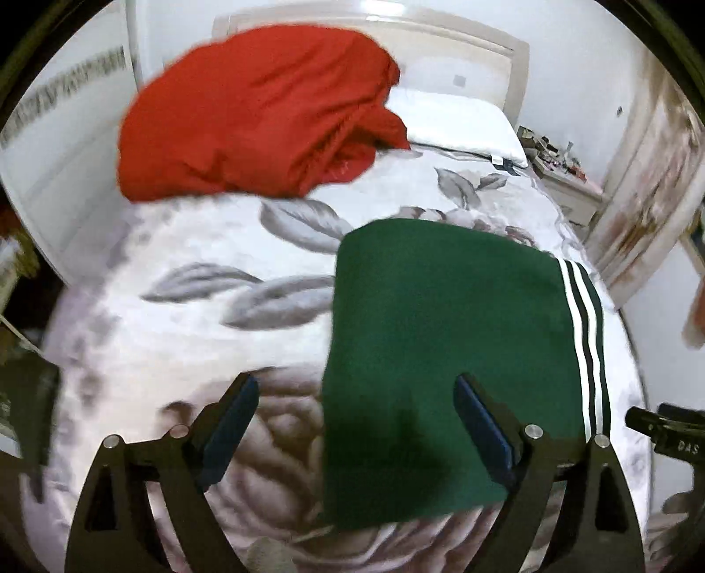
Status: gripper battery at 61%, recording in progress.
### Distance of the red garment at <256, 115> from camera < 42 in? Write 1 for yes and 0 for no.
1

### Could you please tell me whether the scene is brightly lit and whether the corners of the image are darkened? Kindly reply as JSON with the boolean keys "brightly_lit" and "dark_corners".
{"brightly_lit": true, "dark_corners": true}

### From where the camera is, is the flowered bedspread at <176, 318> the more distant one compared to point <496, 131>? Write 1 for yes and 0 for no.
0

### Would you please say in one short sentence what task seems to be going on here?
The grippers seem to be about to fold or handle a piece of clothing laid out on a bed.

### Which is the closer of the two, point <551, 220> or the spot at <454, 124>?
Point <551, 220>.

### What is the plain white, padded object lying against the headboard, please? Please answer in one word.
Pillow

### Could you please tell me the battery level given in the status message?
It is at 61%.

